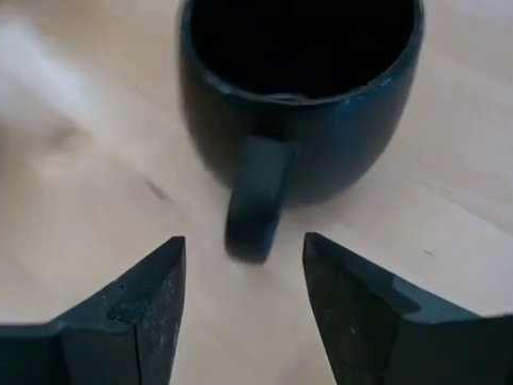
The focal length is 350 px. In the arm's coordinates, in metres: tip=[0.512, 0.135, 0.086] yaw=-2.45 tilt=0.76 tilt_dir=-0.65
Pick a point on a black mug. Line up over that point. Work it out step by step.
Black mug: at (299, 65)
Spot straight below the gripper: (253, 266)
Error right in the picture ≈ 0.028 m
Error up in the picture ≈ 0.116 m
Picture right, in the arm's axes = (cos(yaw), sin(yaw)) = (cos(-2.45), sin(-2.45)) = (-0.770, -0.638)
Picture up, in the arm's axes = (-sin(yaw), cos(yaw)) = (0.638, -0.770)
Move = error right × picture right + error up × picture up = 0.028 × (-0.770, -0.638) + 0.116 × (0.638, -0.770) = (0.052, -0.107) m
New position = tip + move = (0.512, 0.135) + (0.052, -0.107) = (0.564, 0.028) m
Distance to move = √(0.052² + (-0.107)²) = 0.119 m
Lined up before moving (within 0.02 m)? 0.119 ≥ 0.02, so no
